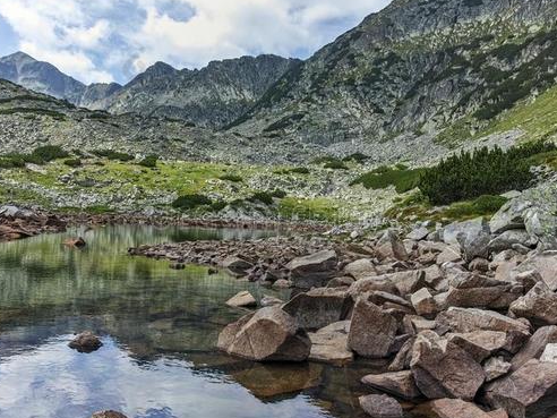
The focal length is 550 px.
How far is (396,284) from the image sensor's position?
73.4 feet

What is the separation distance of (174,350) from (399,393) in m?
6.93

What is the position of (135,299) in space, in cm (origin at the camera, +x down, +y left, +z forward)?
(390, 617, 2377)

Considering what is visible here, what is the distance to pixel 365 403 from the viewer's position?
12943 millimetres

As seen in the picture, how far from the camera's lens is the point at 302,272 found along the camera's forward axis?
29783mm

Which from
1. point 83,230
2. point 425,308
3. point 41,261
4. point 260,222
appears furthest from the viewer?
point 260,222

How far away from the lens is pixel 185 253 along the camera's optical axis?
3893 cm

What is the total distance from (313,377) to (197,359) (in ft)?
11.4

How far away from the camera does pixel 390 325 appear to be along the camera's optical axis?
16800 mm

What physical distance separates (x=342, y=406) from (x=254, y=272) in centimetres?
1909

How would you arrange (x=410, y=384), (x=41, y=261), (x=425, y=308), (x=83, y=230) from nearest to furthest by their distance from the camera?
(x=410, y=384) → (x=425, y=308) → (x=41, y=261) → (x=83, y=230)

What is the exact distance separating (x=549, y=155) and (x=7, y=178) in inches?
2597

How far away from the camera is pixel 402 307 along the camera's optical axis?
19306 millimetres

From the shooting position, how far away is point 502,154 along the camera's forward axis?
55553 millimetres

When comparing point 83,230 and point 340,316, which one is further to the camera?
point 83,230

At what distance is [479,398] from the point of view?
43.2 ft

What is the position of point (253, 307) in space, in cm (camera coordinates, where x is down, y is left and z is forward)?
(419, 109, 2355)

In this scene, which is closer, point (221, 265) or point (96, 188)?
point (221, 265)

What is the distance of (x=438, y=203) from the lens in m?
51.4

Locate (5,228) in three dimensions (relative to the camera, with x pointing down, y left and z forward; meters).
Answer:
(1.63, 23.18, 46.62)

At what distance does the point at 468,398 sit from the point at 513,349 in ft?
6.46

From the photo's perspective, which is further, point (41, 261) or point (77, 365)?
point (41, 261)

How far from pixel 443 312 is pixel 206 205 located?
62.8 meters
